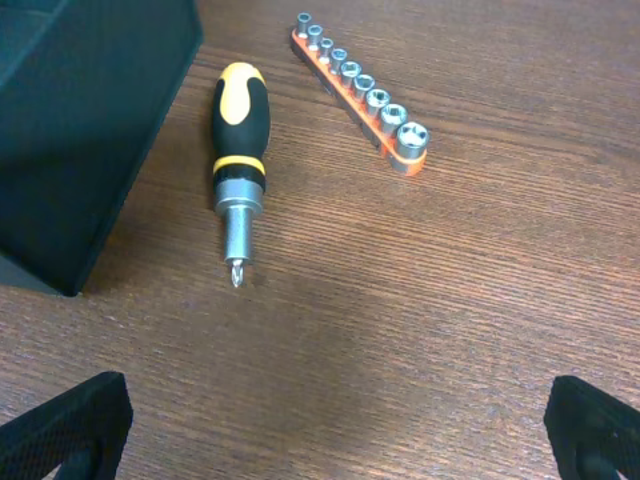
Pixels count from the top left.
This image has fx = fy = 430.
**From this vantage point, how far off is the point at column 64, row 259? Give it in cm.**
Approx. 19.1 centimeters.

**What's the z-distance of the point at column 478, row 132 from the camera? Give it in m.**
Approx. 0.243 meters.

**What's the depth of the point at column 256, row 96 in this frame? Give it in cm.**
Approx. 21.5 centimeters.

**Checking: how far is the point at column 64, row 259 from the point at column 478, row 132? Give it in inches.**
Approx. 8.6 inches.

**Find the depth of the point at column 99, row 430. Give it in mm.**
Approx. 85 millimeters.

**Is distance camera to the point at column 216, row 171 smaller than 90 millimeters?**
No.

